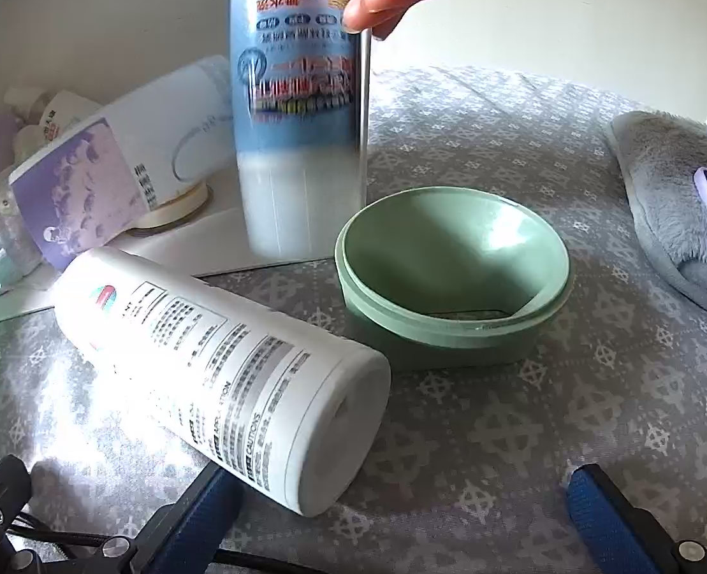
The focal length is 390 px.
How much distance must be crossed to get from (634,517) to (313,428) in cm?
7.4

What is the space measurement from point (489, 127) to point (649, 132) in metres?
0.129

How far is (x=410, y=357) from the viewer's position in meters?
0.113

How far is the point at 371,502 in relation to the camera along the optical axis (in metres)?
0.091

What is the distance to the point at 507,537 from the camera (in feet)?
0.261

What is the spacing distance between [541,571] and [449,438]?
0.151ft

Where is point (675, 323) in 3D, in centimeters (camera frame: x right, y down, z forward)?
(13.7, 0.9, 12.9)

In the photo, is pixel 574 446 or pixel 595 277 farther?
pixel 595 277

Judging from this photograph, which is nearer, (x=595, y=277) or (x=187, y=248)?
(x=595, y=277)

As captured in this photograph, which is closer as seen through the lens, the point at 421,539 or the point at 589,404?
the point at 421,539

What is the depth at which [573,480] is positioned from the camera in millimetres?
83

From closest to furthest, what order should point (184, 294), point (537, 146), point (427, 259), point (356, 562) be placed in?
point (356, 562) < point (184, 294) < point (427, 259) < point (537, 146)

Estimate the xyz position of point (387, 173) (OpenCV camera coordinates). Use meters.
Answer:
(0.019, -0.069, 0.233)

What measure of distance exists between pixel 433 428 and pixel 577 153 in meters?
0.268

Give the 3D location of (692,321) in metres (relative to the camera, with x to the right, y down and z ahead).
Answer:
(0.150, 0.008, 0.129)

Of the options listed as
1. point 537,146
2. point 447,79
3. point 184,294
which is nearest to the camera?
point 184,294

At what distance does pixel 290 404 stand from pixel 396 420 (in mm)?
45

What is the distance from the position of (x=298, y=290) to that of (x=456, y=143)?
0.176 meters

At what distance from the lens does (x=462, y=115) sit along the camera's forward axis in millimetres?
317

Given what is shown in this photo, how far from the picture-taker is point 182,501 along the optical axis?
0.078 meters

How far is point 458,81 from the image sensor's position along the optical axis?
1.391 ft

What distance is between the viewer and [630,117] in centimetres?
24.5

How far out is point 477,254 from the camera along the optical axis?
13.4cm
